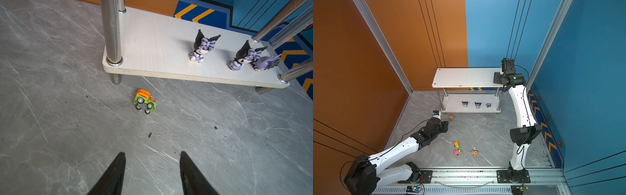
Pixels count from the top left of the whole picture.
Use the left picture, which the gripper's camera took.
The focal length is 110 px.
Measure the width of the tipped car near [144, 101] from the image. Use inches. 1.8 inches.
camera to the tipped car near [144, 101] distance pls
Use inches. 9.0 inches.
